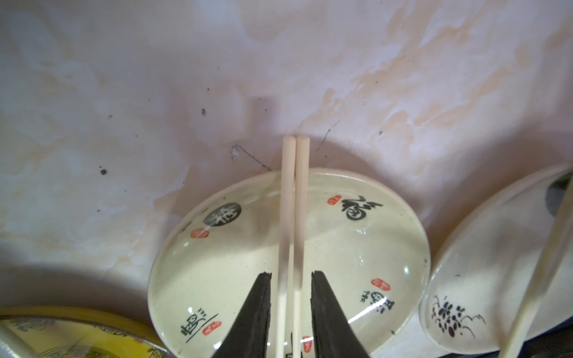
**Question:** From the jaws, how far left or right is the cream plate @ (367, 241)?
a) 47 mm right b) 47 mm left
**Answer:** a) 47 mm right

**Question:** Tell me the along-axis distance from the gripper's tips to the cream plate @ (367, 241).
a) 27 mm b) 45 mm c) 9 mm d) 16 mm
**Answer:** a) 27 mm

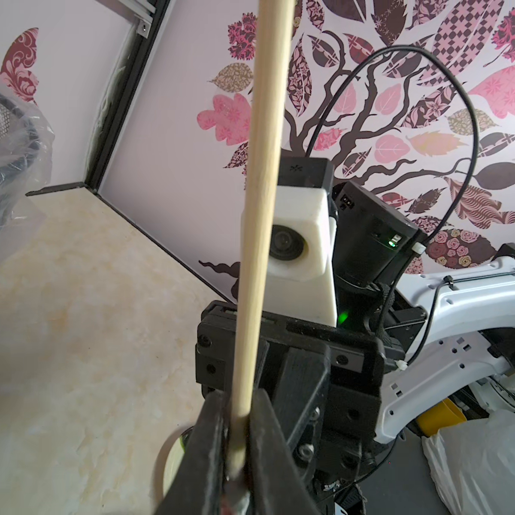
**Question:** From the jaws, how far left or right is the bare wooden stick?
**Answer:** 7 mm right.

